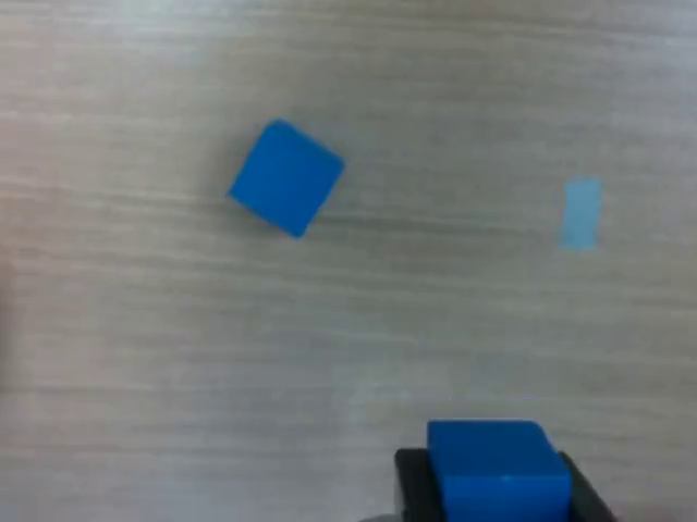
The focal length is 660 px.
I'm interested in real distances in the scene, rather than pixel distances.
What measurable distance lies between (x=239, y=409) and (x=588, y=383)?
12.6 cm

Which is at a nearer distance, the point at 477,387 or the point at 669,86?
the point at 669,86

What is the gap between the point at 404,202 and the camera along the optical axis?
22.2 cm

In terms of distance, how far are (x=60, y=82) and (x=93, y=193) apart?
1.44 inches

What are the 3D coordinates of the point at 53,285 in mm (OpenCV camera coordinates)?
(-103, 8, 235)

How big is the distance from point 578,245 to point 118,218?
15.5cm

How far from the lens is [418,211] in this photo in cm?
22.2

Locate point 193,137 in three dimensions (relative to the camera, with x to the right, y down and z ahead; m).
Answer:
(-0.051, -0.041, 0.219)

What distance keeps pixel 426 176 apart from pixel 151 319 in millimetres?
109

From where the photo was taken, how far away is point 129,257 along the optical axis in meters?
0.231

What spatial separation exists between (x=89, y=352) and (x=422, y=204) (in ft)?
0.428

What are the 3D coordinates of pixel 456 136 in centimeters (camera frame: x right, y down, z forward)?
(3.5, -4.1, 21.5)

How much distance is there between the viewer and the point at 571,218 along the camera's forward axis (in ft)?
0.724

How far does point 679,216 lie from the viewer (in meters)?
0.219

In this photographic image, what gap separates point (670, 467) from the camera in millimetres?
245

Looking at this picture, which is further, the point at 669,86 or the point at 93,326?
the point at 93,326

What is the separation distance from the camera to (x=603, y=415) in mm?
240

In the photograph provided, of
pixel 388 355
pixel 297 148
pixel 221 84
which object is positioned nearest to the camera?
pixel 297 148

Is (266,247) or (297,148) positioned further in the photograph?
(266,247)

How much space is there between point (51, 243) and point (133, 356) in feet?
0.159

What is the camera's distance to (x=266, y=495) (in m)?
0.256

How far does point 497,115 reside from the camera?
8.36 inches

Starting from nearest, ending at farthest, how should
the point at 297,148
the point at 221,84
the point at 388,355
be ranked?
the point at 297,148 < the point at 221,84 < the point at 388,355
